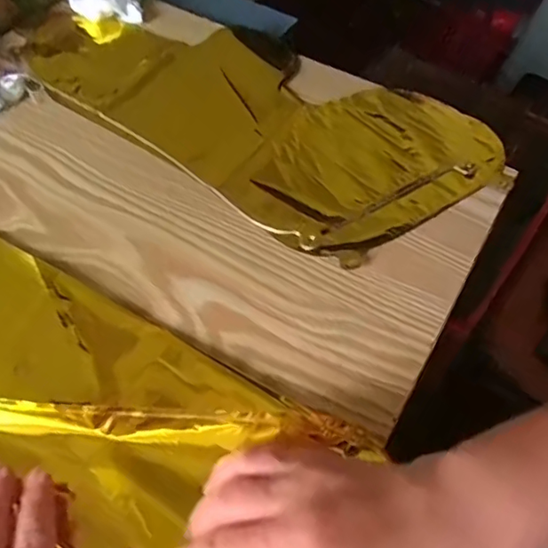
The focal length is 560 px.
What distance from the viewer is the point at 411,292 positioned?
0.389m

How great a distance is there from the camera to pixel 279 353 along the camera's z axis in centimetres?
36.0

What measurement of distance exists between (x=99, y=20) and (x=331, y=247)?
36.5 centimetres

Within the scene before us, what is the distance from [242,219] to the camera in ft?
1.389

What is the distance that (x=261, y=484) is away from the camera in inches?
9.95

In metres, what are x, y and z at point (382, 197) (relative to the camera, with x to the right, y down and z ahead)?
(0.086, -0.061, 0.440)

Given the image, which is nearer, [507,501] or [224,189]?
[507,501]

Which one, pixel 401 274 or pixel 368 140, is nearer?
pixel 401 274

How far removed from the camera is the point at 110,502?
0.305m

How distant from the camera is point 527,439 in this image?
0.914 feet

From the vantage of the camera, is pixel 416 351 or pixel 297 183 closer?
pixel 416 351

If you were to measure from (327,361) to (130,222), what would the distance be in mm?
181

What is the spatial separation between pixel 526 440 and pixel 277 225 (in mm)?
221

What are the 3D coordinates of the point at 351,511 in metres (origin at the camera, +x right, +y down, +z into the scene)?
(0.032, 0.098, 0.234)

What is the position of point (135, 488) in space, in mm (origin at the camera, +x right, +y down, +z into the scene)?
(-75, 116, 306)

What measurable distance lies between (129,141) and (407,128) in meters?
0.240

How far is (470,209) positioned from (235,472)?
0.927 ft

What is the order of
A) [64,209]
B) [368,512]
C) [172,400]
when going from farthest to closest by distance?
[64,209] > [172,400] > [368,512]

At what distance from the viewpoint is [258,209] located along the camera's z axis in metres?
0.427

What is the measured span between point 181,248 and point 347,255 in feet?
0.395

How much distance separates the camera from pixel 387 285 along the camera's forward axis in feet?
1.286

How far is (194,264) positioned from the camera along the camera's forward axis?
39.7 cm

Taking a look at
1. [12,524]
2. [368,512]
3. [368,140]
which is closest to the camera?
[368,512]
